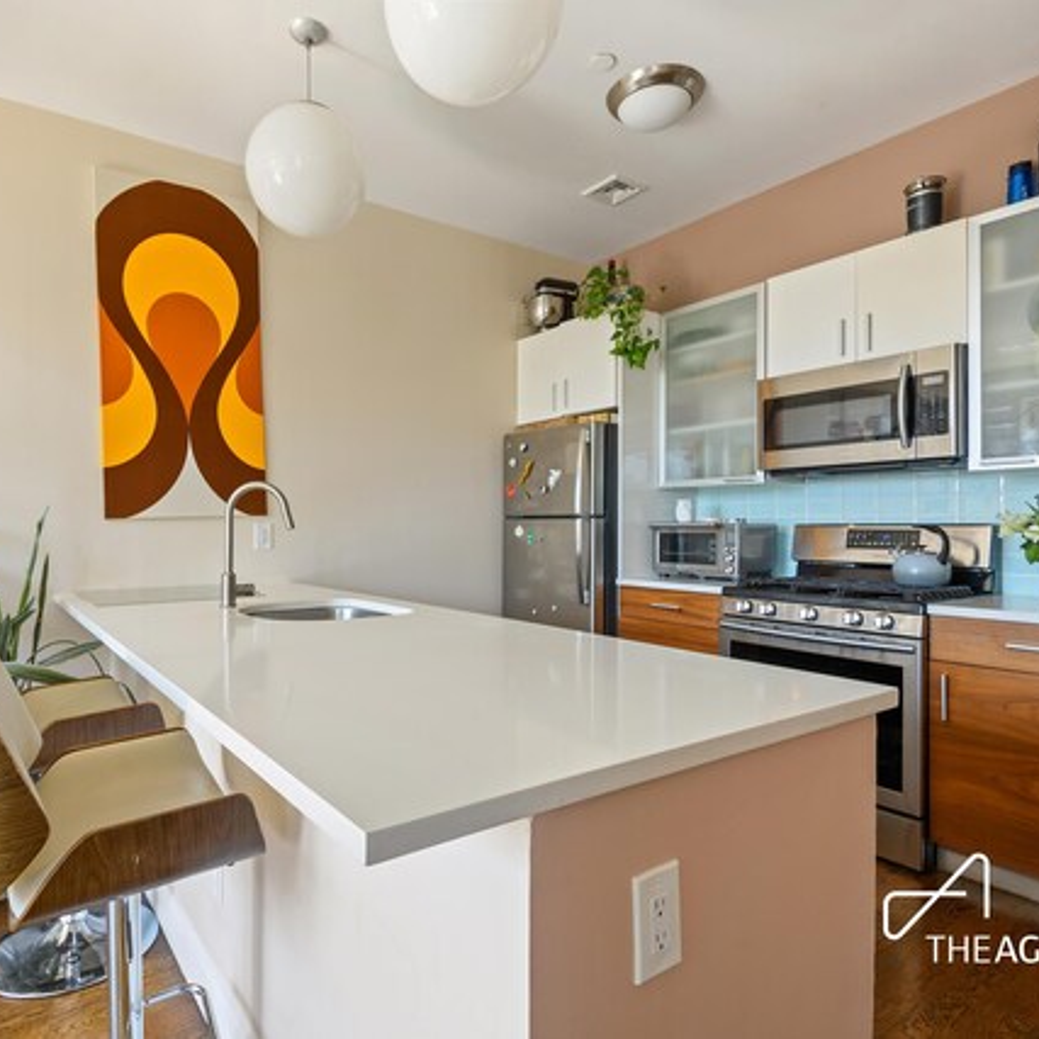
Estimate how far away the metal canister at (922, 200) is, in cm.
252.3
